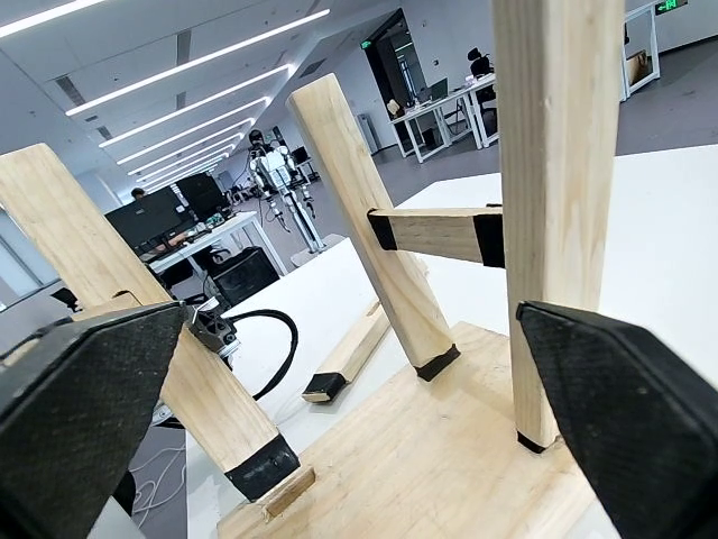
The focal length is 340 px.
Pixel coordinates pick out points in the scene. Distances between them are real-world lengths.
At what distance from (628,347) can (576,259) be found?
66mm

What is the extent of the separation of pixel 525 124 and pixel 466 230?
6.6 cm

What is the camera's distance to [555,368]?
79 mm

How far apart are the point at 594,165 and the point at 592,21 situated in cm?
4.0

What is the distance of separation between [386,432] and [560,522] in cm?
11.1

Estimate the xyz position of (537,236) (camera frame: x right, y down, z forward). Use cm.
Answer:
(5.8, -1.8, 10.9)

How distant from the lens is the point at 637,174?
0.424m

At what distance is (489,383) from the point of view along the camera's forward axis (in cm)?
23.3

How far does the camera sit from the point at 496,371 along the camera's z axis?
9.47 inches

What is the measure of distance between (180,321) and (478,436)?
180 mm

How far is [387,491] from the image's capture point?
0.656 feet

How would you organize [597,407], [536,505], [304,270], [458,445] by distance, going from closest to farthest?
[597,407] < [536,505] < [458,445] < [304,270]

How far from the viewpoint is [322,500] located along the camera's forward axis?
217 millimetres

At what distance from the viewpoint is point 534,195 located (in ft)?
0.345

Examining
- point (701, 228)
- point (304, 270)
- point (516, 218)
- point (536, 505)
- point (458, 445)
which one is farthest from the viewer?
point (304, 270)

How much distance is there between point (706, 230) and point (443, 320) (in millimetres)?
251

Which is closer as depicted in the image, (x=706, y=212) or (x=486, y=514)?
(x=486, y=514)

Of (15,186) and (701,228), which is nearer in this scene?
(15,186)

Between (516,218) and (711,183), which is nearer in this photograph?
(516,218)

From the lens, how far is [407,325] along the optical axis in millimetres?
250

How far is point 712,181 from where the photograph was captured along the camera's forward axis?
0.344 m

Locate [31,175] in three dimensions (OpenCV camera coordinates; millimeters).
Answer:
(-182, -66, 191)

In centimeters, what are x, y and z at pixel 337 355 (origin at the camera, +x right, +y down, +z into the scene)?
(-1.8, 6.6, 35.5)
